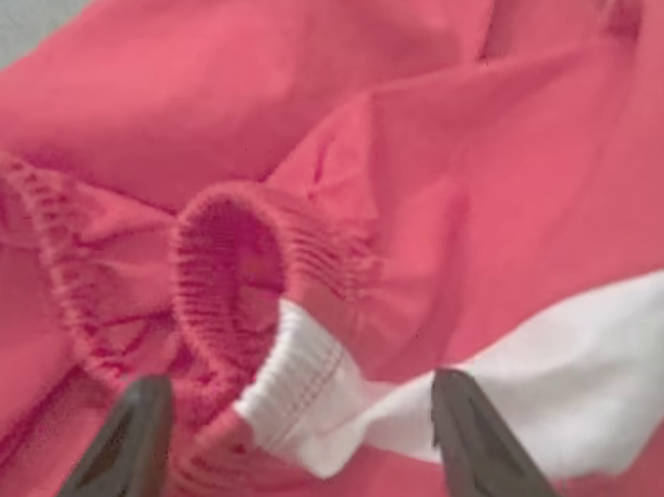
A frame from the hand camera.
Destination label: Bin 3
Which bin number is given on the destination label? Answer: Bin 3
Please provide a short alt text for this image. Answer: Gripper above red fabric with white stripe
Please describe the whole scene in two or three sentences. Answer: Pinkish-red cloth, apparently a garment, fills most of the view and lies in loose folds. A gathered, elasticated opening stands up near the centre, and a white stripe runs from it towards the right. Two dark gripper fingers reach in from the bottom edge, and a small patch of grey surface is visible at the upper left.
Identify the one closer to the camera: the surface at (17, 6) or the surface at (90, 317). Answer: surface at (90, 317)
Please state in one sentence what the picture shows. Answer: The picture shows a close view of pinkish-red fabric with gathered elastic edges and a white stripe, with two dark gripper fingers at the bottom.
